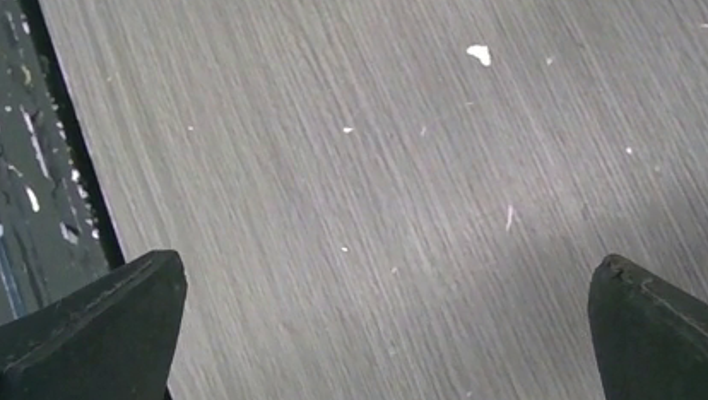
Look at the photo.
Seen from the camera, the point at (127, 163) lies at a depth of 35.4 cm.
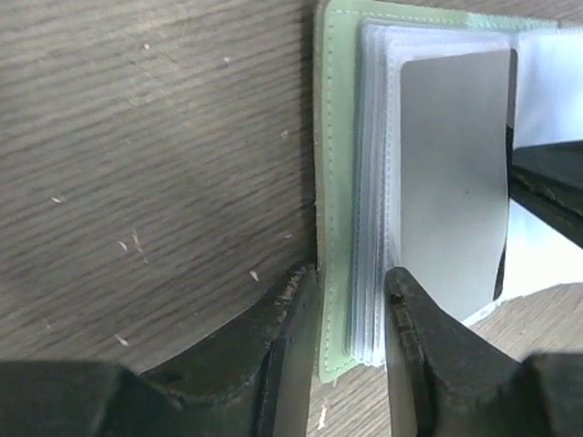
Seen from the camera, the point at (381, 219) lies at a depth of 14.7 cm.
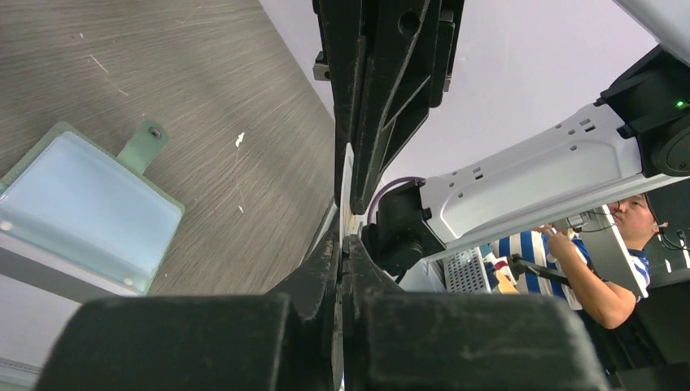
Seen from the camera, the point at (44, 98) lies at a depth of 23.6 cm.
